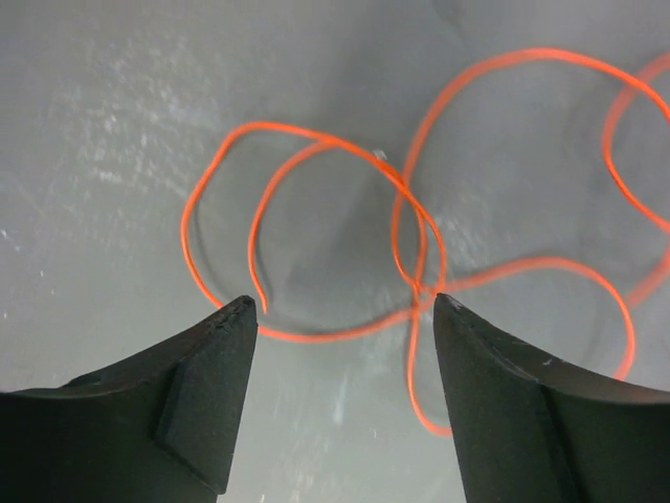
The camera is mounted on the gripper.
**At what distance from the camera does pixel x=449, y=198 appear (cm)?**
16.2

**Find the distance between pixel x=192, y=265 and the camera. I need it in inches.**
6.7

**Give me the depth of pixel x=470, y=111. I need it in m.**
0.152

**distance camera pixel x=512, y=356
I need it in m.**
0.088

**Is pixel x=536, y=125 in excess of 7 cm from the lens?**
yes

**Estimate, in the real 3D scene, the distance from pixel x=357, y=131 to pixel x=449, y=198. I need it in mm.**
45

